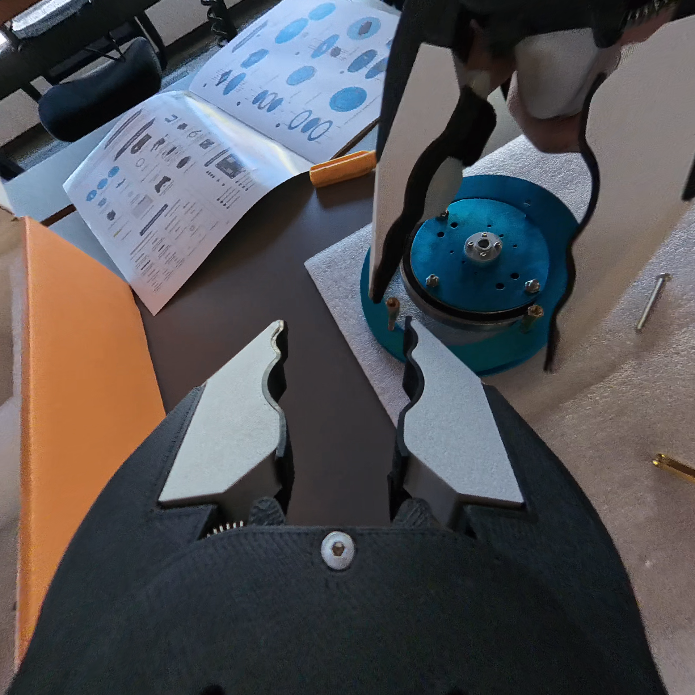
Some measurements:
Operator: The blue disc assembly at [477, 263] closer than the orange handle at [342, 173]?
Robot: yes
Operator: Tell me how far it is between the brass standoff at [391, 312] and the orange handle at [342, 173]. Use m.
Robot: It comes to 0.160 m.
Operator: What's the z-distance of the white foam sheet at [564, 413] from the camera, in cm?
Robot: It's roughly 14.9 cm from the lens.
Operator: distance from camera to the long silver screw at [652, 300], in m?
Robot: Close to 0.154 m.
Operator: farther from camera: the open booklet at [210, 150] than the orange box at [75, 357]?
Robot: yes
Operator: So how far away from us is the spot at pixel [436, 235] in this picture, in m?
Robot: About 0.180 m from the camera.
